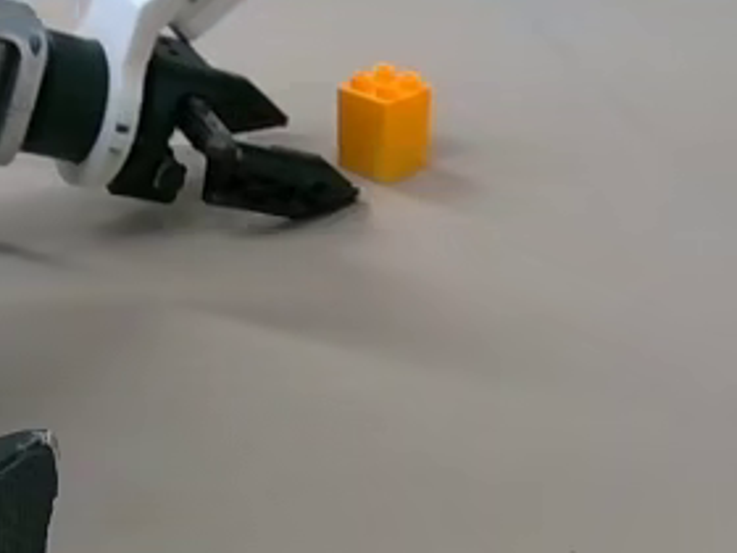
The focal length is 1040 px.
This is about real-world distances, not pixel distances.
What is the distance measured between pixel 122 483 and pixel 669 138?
0.343 m

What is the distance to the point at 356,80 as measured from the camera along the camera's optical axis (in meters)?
0.471

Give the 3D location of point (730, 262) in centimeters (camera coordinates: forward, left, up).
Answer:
(42.1, -14.3, 0.6)

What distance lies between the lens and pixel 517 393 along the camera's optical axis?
339 millimetres

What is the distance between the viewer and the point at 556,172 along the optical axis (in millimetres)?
489

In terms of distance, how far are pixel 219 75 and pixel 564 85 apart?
228 mm

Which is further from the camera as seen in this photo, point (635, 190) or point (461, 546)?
point (635, 190)

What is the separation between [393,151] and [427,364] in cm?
14.8

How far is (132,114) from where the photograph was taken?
15.68 inches

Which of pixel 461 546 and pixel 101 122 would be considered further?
pixel 101 122

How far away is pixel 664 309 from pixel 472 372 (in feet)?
0.281

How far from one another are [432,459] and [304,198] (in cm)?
15.9

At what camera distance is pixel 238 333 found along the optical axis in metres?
0.364

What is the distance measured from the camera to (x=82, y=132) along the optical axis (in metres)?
0.396

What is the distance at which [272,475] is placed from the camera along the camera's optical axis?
30.0 centimetres

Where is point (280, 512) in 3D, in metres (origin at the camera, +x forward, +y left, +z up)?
(0.286, 0.024, -0.065)

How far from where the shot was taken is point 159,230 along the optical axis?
43.0 centimetres

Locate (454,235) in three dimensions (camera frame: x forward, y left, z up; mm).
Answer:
(432, -35, 17)

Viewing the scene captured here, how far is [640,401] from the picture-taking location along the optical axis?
337 mm

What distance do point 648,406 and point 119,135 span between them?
0.216m
